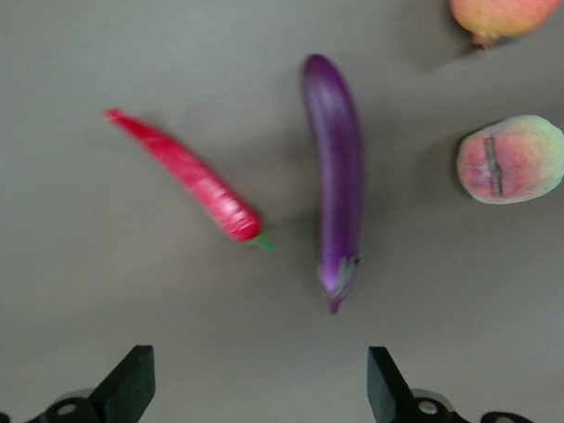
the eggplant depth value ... 31.5 cm.
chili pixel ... (x=190, y=176)
